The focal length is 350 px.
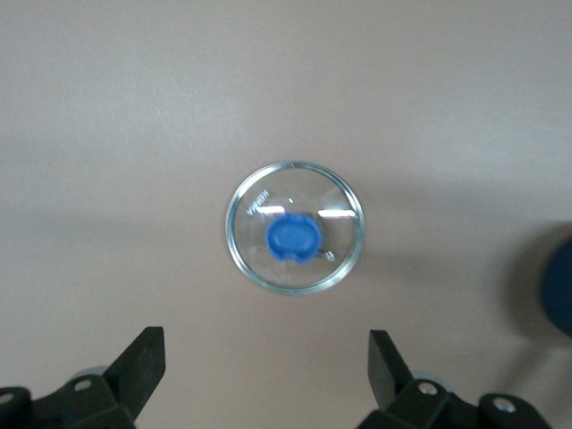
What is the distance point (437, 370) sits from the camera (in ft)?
1.575

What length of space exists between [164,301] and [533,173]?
504mm

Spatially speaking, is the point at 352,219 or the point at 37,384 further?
the point at 37,384

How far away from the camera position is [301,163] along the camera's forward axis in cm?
43.0

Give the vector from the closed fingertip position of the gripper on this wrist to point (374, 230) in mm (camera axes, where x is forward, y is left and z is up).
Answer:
(281, -121, 47)

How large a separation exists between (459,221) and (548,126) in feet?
0.498

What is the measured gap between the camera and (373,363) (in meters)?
0.144

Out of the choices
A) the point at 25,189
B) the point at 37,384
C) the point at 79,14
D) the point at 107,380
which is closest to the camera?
the point at 107,380

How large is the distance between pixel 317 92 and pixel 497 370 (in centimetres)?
44.8

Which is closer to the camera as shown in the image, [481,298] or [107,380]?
[107,380]

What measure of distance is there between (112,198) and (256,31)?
10.79 inches

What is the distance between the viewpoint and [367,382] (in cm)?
48.6

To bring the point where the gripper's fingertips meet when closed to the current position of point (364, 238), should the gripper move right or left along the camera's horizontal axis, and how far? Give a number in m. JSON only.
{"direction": "right", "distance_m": 0.108}

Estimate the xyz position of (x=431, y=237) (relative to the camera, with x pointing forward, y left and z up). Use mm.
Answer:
(445, -183, -24)

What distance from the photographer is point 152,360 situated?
0.137m

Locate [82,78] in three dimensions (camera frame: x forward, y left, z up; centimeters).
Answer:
(41.7, 25.0, 17.0)

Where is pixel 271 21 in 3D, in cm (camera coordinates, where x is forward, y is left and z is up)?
(40.1, 2.0, 22.9)

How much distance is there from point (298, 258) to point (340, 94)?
0.202 m

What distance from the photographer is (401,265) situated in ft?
1.486

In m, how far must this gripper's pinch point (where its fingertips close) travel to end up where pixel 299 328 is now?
0.322

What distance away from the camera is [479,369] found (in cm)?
47.8

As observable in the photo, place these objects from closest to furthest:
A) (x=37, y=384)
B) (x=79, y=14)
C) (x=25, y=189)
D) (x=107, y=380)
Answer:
(x=107, y=380), (x=79, y=14), (x=25, y=189), (x=37, y=384)

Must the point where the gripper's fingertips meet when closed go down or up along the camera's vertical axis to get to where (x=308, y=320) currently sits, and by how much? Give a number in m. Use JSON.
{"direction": "down", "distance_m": 0.076}

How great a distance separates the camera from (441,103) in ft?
1.358

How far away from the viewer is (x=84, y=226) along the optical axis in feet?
1.485

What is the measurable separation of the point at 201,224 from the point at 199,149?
0.095m

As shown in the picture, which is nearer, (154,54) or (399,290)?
(154,54)
